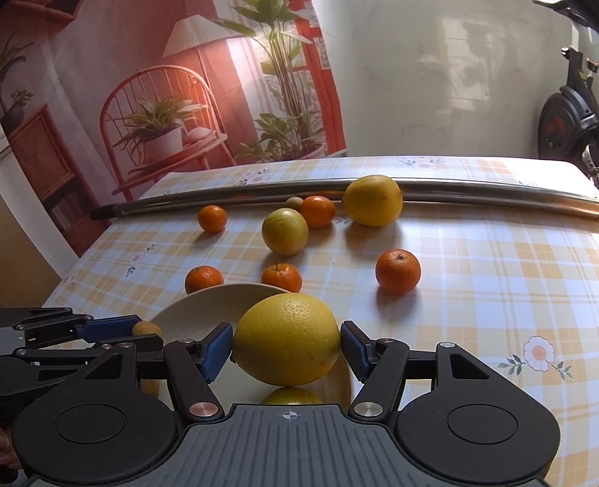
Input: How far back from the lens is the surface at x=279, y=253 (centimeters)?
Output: About 27.8 centimeters.
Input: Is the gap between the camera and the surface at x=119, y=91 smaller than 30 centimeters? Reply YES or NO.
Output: NO
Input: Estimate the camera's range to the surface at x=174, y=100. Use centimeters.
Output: Roughly 77.6 centimeters from the viewpoint.
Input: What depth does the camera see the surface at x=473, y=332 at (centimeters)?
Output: Approximately 17.1 centimeters.
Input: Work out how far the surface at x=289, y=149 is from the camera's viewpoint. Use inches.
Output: That's 41.7 inches.
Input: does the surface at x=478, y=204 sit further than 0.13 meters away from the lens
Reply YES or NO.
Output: YES
